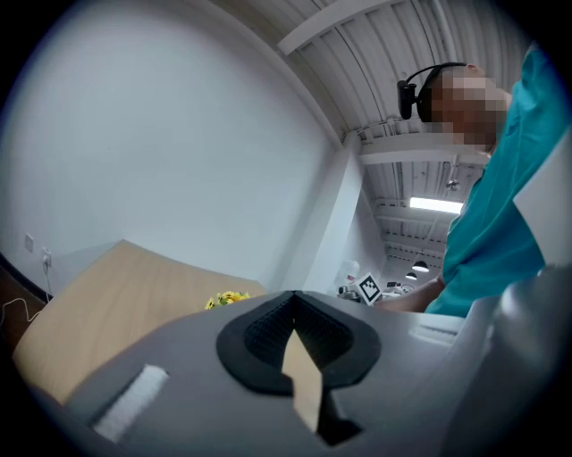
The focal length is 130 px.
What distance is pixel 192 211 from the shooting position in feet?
2.36

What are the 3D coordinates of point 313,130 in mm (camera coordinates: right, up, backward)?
(273, 1070, -1281)

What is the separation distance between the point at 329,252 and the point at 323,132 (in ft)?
4.58

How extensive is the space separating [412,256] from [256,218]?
5.36 meters

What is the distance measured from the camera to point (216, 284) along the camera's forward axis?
26.82 inches

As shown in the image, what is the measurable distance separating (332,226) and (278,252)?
0.59 m

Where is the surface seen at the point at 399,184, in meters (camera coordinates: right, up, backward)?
(2.057, 0.814, -2.031)

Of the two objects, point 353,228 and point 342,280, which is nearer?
point 342,280

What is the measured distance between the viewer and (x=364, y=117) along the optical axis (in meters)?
1.29

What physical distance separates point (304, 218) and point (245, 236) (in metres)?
0.65

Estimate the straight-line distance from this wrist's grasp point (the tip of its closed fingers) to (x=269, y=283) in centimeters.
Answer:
120.7

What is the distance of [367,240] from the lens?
305.8cm

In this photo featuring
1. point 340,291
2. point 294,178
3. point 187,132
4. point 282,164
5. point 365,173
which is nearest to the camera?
point 340,291

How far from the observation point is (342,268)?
68.47 inches

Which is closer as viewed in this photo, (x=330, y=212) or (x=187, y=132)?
(x=187, y=132)

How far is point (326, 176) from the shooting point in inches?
60.14

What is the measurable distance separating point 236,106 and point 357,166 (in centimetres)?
155.7

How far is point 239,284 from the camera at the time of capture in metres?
0.86

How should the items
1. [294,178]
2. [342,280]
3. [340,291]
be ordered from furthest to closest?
[342,280], [294,178], [340,291]

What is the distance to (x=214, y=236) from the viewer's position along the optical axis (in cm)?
83.3

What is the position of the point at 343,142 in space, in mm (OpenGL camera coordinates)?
(753, 1169, -1583)

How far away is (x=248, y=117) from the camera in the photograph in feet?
2.68

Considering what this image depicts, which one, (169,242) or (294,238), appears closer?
(169,242)

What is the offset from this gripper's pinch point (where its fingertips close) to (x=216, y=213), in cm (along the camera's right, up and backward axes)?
(-47.8, 14.7, -71.4)

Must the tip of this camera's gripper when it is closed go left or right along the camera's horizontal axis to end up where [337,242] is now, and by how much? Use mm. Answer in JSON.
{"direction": "right", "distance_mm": 536}

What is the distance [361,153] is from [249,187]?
1603 mm

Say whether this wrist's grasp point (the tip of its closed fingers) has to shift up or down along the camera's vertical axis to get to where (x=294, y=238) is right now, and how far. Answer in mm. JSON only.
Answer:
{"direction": "down", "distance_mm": 55}
